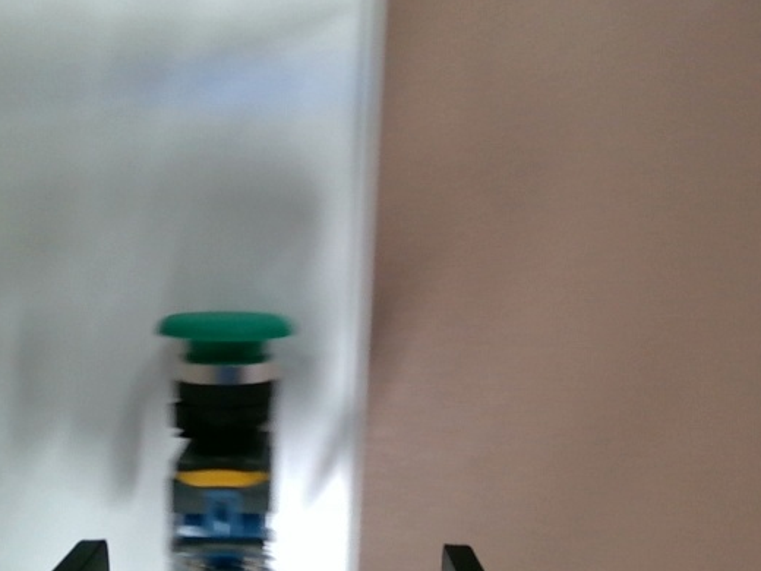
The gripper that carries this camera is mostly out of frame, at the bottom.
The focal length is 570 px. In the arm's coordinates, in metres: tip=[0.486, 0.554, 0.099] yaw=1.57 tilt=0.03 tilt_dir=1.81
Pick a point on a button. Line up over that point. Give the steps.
Button: pixel (223, 438)
Going straight down, the gripper lands at: (283, 514)
Gap right in the image ≈ -0.015 m
Gap up in the image ≈ 0.036 m
Image right, in the arm's axes = (cos(yaw), sin(yaw)) = (cos(1.57), sin(1.57)) = (0.001, 1.000)
Image up, in the arm's axes = (-sin(yaw), cos(yaw)) = (-1.000, 0.001)
Move = gap right × image right + gap up × image up = -0.015 × (0.001, 1.000) + 0.036 × (-1.000, 0.001) = (-0.036, -0.015) m
Target = tip + move = (0.486, 0.554) + (-0.036, -0.015) = (0.450, 0.539) m
Distance to move = √((-0.036)² + (-0.015)²) = 0.039 m
Lined up to begin with (within 0.02 m)? 0.039 ≥ 0.02, so no
